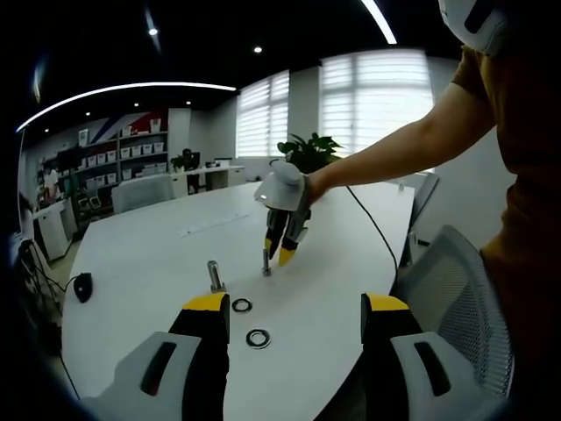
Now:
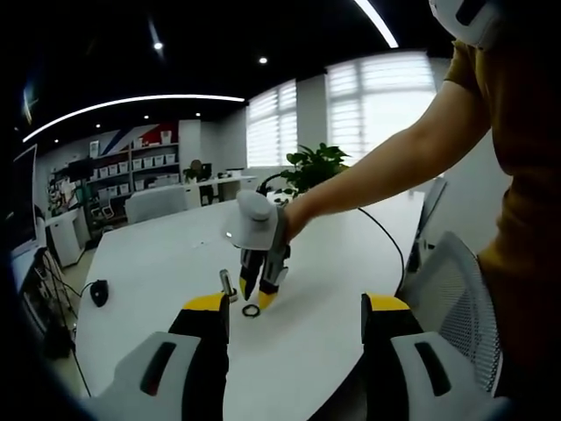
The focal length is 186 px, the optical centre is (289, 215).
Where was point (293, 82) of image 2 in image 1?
[286, 73]
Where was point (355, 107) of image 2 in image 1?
[348, 100]
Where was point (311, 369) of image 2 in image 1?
[311, 367]
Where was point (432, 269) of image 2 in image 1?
[430, 263]
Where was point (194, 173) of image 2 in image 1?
[182, 162]
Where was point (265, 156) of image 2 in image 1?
[254, 146]
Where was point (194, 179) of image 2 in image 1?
[181, 168]
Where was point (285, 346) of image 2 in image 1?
[282, 343]
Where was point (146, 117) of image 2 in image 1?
[136, 104]
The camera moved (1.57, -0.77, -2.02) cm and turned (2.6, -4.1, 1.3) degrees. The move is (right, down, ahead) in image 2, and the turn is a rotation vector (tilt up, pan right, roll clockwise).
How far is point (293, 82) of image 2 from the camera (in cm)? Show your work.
Same point in image 1: (286, 73)
Lens distortion: too large to triangulate
Depth ~ 265.9 cm
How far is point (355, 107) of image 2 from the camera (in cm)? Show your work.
Same point in image 1: (348, 100)
Lens distortion: too large to triangulate
Depth ~ 206.6 cm
